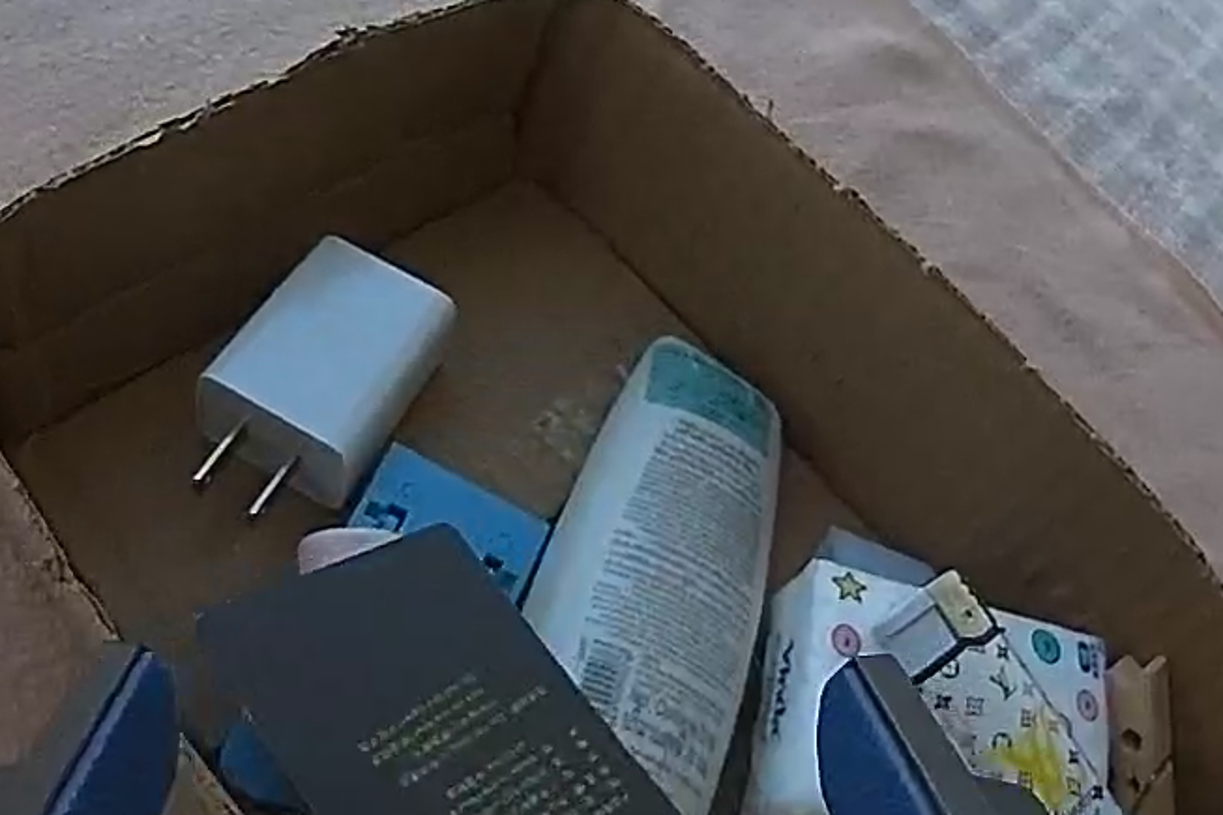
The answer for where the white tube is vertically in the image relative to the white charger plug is down.
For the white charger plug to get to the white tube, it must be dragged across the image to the right.
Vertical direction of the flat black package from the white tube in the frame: down
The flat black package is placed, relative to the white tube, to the left in this shot.
